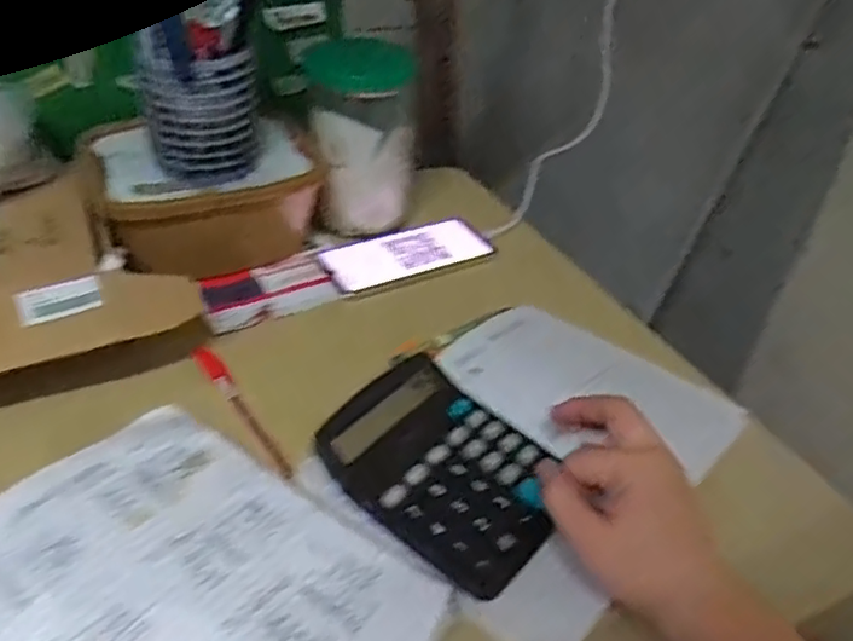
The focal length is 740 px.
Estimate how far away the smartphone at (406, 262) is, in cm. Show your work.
Opposite edges: (329, 275), (481, 234)
Physical size parallel to the image plane ≈ 14.5 cm
Size in pixels = √((481 − 329)² + (275 − 234)²) = 157 px
Depth = focal length × physical size / size in pixels = 740 × 14.5 / 157 = 68.3 cm
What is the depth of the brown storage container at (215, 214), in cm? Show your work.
Opposite edges: (83, 188), (323, 181)
Physical size parallel to the image plane ≈ 21.2 cm
Size in pixels = √((323 − 83)² + (188 − 181)²) = 240 px
Depth = focal length × physical size / size in pixels = 740 × 21.2 / 240 = 65.4 cm
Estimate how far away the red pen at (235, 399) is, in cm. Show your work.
Opposite edges: (198, 348), (293, 475)
Physical size parallel to the image plane ≈ 11.0 cm
Size in pixels = √((293 − 198)² + (475 − 348)²) = 159 px
Depth = focal length × physical size / size in pixels = 740 × 11.0 / 159 = 51.2 cm
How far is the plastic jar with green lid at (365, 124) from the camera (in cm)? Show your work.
Opposite edges: (355, 37), (379, 234)
Physical size parallel to the image plane ≈ 18.4 cm
Size in pixels = √((379 − 355)² + (234 − 37)²) = 198 px
Depth = focal length × physical size / size in pixels = 740 × 18.4 / 198 = 68.8 cm
